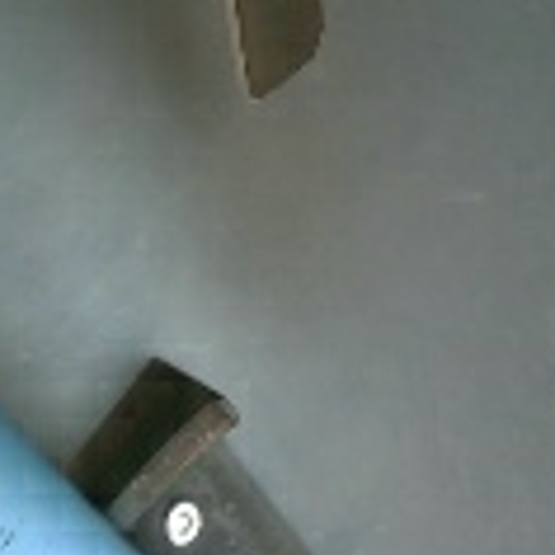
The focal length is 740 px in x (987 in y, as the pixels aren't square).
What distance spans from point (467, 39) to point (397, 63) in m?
0.032

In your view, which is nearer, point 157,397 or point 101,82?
point 157,397

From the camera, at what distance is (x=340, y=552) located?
0.259m

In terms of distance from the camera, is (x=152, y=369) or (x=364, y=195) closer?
(x=152, y=369)

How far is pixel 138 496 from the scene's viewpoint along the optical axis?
0.172 meters

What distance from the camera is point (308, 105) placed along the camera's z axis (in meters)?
0.253

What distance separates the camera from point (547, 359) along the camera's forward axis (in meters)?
0.289

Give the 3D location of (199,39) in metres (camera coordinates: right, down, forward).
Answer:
(-0.023, -0.056, 0.240)

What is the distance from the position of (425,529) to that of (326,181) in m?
0.105

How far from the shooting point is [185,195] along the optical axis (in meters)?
0.239

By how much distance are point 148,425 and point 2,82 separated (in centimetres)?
8.6

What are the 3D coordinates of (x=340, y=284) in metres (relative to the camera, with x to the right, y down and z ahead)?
(0.023, 0.002, 0.257)

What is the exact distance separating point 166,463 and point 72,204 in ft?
0.268

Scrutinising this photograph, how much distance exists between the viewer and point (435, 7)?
0.269 m

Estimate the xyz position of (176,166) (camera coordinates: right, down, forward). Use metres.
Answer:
(-0.031, -0.026, 0.238)

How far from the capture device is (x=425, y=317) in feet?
0.885

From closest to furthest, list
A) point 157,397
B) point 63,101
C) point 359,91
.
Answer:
point 157,397 < point 63,101 < point 359,91

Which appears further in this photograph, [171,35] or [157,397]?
[171,35]

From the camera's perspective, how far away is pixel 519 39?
0.926 ft

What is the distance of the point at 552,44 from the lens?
0.944ft

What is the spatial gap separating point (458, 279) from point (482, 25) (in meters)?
0.073

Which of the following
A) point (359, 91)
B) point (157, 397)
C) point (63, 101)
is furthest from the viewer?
point (359, 91)

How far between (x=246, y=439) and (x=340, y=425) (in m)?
0.034
